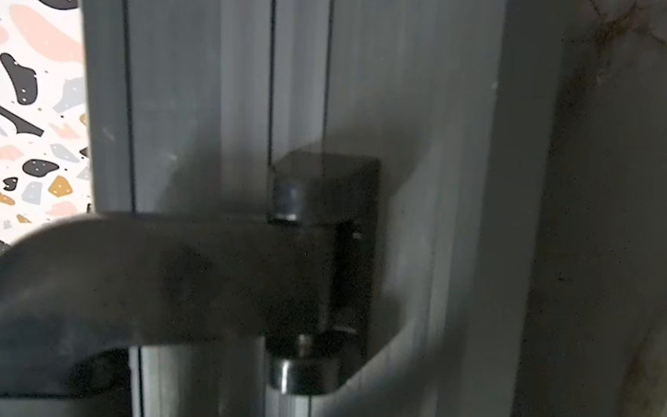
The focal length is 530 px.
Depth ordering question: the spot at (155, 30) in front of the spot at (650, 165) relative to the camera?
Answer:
yes
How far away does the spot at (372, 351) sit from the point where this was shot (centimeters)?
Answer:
The spot at (372, 351) sits about 10 centimetres away.
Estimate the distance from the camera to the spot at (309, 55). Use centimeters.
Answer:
Roughly 9 centimetres from the viewpoint.
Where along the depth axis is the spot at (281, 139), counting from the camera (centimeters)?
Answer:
I'd estimate 10 centimetres.
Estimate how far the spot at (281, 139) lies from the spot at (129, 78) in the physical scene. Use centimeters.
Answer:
It comes to 3 centimetres.
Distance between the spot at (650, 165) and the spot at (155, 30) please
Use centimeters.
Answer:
roughly 16 centimetres
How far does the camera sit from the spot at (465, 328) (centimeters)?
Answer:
I'd estimate 9 centimetres.
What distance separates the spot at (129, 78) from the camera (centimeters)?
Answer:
About 10 centimetres.
